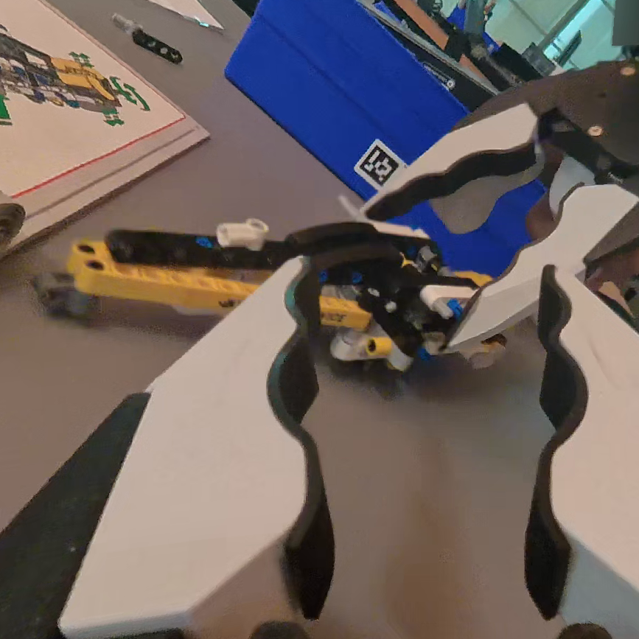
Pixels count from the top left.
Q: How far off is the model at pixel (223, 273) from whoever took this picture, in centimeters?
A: 21.2cm
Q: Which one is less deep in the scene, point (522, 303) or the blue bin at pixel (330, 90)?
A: point (522, 303)
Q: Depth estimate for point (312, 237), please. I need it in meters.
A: 0.222m
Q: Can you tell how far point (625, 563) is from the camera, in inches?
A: 2.4in
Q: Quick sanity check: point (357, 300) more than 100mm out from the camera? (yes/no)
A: yes
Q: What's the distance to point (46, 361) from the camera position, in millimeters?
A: 182mm
